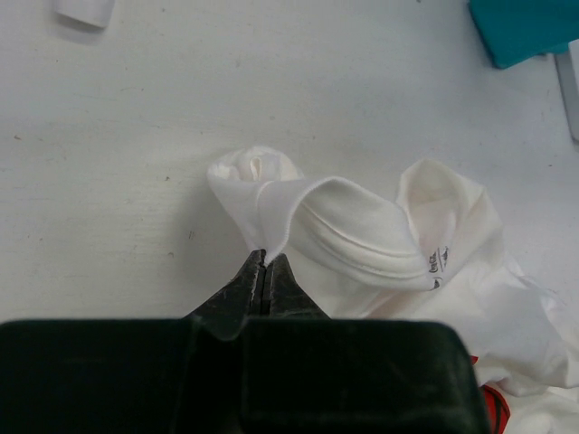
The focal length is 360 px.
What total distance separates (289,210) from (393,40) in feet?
1.097

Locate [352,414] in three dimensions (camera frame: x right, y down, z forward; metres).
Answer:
(0.006, 0.016, 0.029)

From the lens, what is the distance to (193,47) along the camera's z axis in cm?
28.4

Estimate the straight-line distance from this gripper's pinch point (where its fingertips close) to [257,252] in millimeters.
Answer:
10

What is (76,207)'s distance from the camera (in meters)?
0.232

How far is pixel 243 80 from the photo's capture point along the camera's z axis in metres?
0.297

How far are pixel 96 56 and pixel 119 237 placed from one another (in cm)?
13.3

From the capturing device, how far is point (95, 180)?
23.9 centimetres

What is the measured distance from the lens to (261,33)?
12.30 inches

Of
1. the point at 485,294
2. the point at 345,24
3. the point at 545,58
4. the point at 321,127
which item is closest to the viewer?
the point at 485,294

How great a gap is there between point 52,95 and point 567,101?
61.1cm

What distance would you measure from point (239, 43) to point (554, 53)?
477 mm

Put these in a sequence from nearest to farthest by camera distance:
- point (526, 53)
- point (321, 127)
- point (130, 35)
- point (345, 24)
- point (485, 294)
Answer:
point (485, 294) → point (130, 35) → point (321, 127) → point (345, 24) → point (526, 53)

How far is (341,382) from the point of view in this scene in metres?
0.031

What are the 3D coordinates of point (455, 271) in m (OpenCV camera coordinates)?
(0.105, 0.031, 0.215)

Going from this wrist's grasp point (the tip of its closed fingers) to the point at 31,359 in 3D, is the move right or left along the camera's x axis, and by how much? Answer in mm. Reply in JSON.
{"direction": "left", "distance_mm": 18}

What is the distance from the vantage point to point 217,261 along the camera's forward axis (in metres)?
0.262

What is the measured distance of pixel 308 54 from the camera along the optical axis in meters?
0.329

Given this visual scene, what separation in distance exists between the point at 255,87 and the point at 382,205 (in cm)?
19.2

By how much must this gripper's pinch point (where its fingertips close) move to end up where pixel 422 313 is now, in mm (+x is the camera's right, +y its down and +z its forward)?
(89, 39, 62)

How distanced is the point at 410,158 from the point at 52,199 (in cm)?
31.0

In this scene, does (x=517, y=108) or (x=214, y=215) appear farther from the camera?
(x=517, y=108)

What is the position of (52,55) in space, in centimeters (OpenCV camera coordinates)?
(-15.8, -11.4, 24.2)

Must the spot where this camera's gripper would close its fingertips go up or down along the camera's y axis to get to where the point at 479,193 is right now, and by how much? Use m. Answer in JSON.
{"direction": "up", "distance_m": 0.033}

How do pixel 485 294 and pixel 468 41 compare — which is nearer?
pixel 485 294

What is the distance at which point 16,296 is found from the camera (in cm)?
21.1

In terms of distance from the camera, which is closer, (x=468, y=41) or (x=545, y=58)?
(x=468, y=41)
